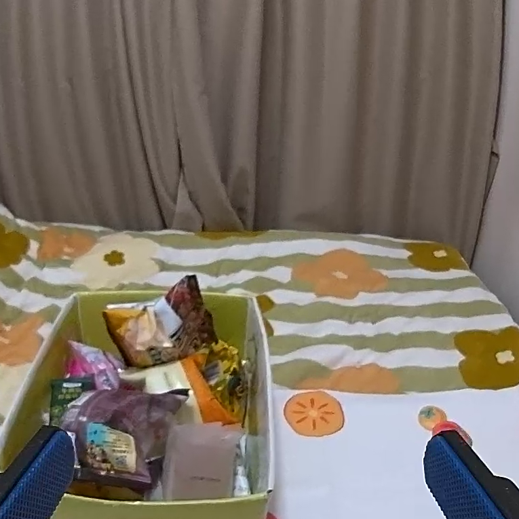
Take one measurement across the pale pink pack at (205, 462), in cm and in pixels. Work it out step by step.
Real size ≈ 6.9 cm
Edge pixels: (164, 459), (238, 466)
Apparent size = √((238 - 164)² + (466 - 459)²) = 74 px
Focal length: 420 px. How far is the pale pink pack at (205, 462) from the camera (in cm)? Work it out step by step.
Depth = focal length · real size / apparent size = 420 · 6.9 / 74 = 39.2 cm
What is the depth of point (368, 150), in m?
1.41
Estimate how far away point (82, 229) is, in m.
1.43
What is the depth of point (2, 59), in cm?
109.1
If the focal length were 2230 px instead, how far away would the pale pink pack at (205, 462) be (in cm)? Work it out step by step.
Depth = focal length · real size / apparent size = 2230 · 6.9 / 74 = 207.9 cm
